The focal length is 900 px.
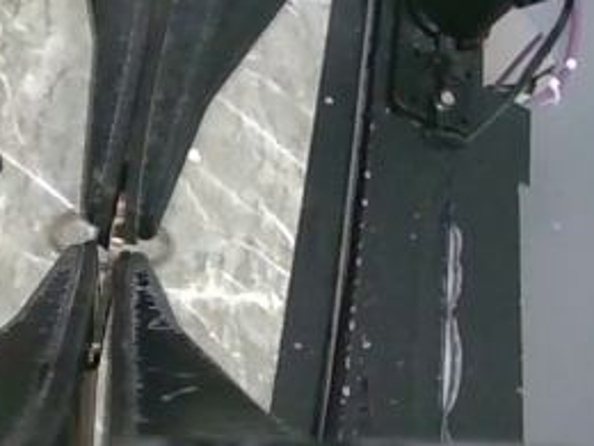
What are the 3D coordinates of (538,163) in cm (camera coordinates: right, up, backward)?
(16.4, 4.2, -65.2)

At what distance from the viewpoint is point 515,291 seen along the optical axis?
59.3cm

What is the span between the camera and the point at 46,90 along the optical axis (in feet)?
1.617

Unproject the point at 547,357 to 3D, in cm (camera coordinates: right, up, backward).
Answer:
(15.0, -8.1, -58.4)

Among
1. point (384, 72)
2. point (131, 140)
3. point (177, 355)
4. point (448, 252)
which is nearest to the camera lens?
point (177, 355)

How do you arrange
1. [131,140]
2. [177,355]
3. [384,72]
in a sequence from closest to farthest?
[177,355], [131,140], [384,72]

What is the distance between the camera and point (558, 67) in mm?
697

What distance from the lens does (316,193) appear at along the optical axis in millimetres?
559

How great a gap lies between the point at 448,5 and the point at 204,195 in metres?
0.235

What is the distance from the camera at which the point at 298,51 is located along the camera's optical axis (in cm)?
59.6

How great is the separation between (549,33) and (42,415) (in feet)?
2.229

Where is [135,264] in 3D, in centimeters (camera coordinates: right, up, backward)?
(-2.5, -0.6, -13.5)

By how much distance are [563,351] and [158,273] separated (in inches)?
10.45

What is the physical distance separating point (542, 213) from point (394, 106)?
12.4 centimetres

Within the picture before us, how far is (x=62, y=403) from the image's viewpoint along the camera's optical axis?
0.274 ft

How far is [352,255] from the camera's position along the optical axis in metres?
0.551

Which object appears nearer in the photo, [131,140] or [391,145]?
[131,140]

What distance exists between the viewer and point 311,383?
50.6cm

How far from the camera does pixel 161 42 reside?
0.128 m

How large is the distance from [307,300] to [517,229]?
16.9cm

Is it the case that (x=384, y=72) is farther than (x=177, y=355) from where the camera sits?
Yes

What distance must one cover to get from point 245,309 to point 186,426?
0.422 metres
